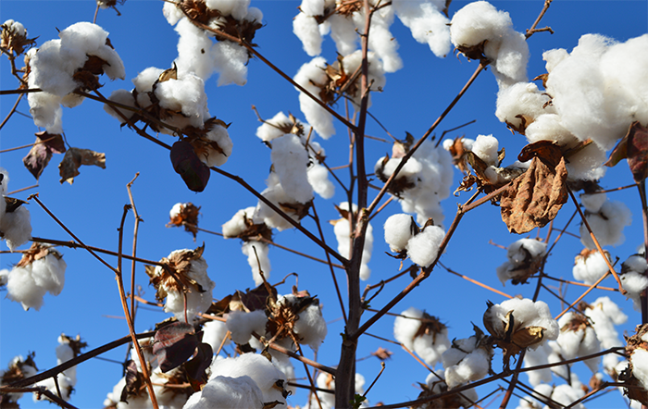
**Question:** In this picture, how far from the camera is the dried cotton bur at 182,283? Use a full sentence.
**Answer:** The depth at the dried cotton bur at 182,283 is 24.1 in.

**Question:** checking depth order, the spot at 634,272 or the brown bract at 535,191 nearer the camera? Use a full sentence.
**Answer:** Looking at the spot at 634,272 and the brown bract at 535,191, what sits nearer the lens is the brown bract at 535,191.

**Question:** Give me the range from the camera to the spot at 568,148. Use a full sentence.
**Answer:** From the viewpoint of this photo, the spot at 568,148 is 16.8 in away.

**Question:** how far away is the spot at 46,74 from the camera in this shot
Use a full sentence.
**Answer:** Seen from the camera, the spot at 46,74 lies at a depth of 20.3 in.

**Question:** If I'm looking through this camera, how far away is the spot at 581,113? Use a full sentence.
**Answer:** The distance between the camera and the spot at 581,113 comes out to 14.7 in.

